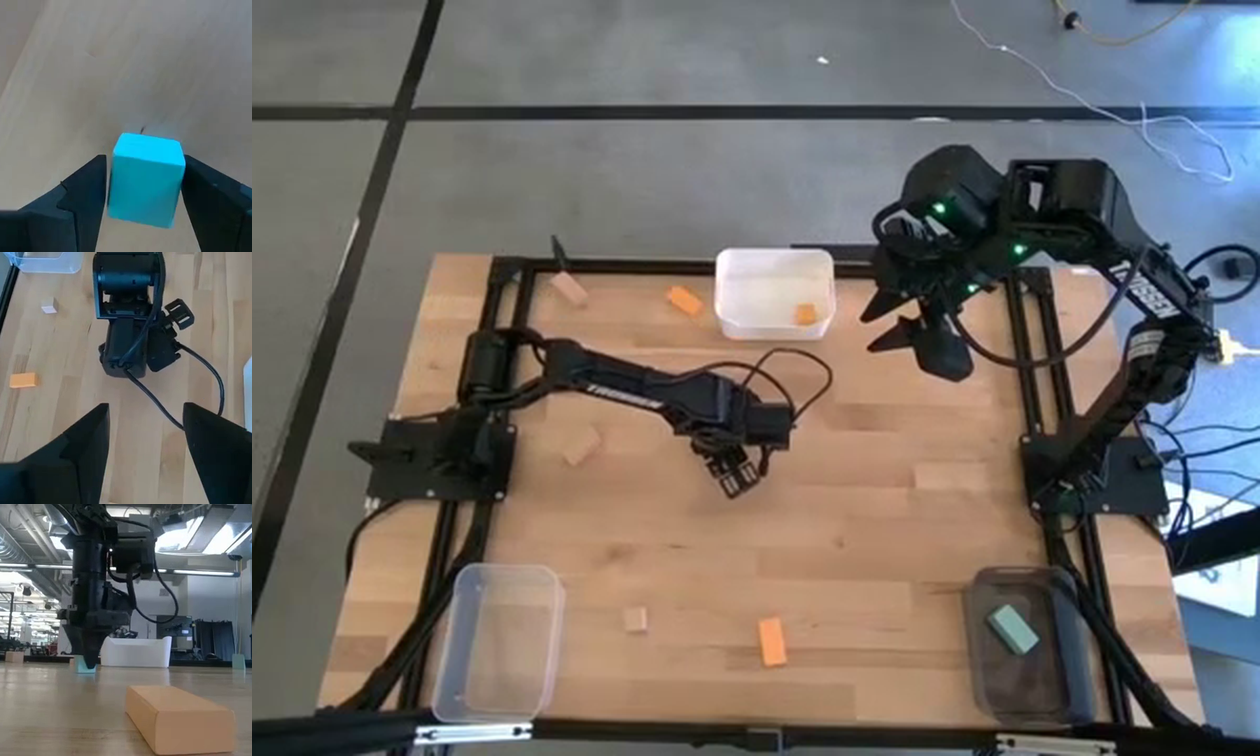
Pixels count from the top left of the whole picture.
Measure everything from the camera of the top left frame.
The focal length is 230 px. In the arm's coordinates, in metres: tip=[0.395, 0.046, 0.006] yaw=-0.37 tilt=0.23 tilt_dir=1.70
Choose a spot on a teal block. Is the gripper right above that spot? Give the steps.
Teal block: pixel (144, 178)
Where the gripper would land: (141, 168)
Gap right in the image ≈ 0.002 m
Gap up in the image ≈ 0.001 m
Image right, in the arm's axes = (cos(yaw), sin(yaw)) = (cos(-0.37), sin(-0.37)) = (0.932, -0.362)
Image up, in the arm's axes = (-sin(yaw), cos(yaw)) = (0.362, 0.932)
Move = gap right * image right + gap up * image up = 0.002 * (0.932, -0.362) + 0.001 * (0.362, 0.932) = (0.002, 0.000) m
Target = tip + move = (0.395, 0.046) + (0.002, 0.000) = (0.397, 0.046) m
Distance to move = sqrt(0.002^2 + 0.000^2) = 0.002 m
Lined up (within 0.02 m)? 0.002 < 0.02, so yes
